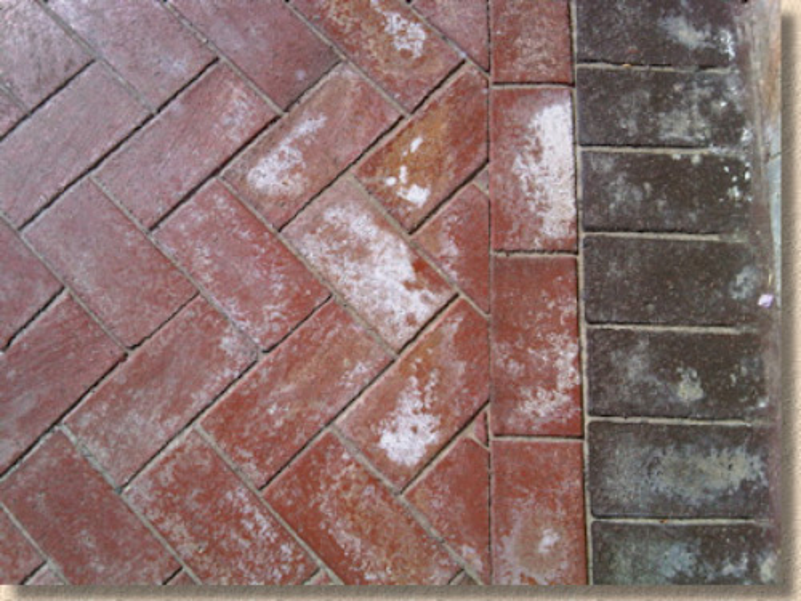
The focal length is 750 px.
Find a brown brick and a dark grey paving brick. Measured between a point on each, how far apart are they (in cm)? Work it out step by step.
Brown brick: pixel (356, 521), depth ≈ 79.1 cm
Dark grey paving brick: pixel (683, 555), depth ≈ 78.6 cm
Difference in the image plane ≈ 34.6 cm
Depth difference = 79.1 − 78.6 = 0.5 cm
Straight-line distance = √(difference in the image plane² + depth difference²) = √(34.6² + 0.5²) = 34.6 cm
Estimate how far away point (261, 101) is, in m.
0.834
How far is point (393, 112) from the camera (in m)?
0.833
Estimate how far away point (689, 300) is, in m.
0.807
